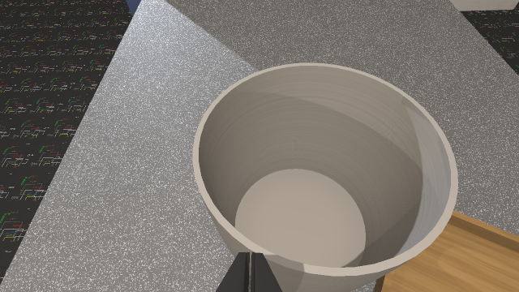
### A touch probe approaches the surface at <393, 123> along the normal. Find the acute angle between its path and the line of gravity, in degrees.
88

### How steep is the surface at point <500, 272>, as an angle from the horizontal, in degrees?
0

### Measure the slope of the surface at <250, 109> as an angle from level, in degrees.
88

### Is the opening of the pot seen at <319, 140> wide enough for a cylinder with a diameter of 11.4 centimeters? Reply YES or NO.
YES

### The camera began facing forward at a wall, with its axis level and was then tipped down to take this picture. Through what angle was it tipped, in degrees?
53

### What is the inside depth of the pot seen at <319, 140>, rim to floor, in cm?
15.9

